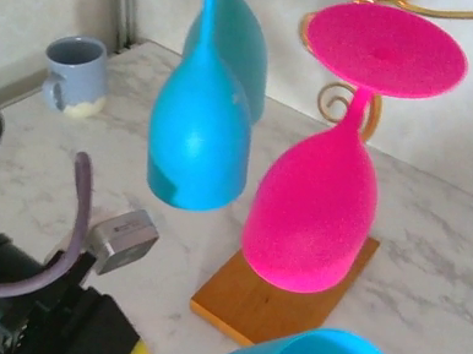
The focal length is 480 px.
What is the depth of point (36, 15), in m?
0.813
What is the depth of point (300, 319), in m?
0.495
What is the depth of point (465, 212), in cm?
63.4
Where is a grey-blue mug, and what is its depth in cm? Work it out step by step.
Location: (76, 83)
Edge pixels: (75, 37), (75, 116)
Apparent size = 116 - 37 = 79 px
True size ≈ 12.0 cm
Depth = focal length · true size / apparent size = 480 · 12.0 / 79 = 72.9 cm
